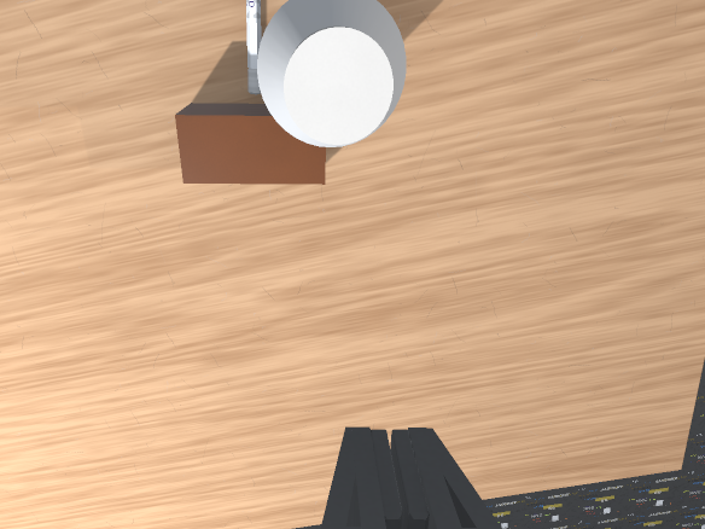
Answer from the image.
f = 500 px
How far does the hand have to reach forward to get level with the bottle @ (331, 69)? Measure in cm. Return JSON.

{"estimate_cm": 8.7}

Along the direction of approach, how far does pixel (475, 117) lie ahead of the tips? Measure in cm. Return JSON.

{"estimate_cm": 24.6}

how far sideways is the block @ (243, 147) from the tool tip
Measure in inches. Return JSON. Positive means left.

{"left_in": 2.0}

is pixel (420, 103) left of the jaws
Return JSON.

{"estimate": false}

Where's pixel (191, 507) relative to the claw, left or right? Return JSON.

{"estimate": "left"}

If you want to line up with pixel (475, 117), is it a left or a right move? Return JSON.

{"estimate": "right"}

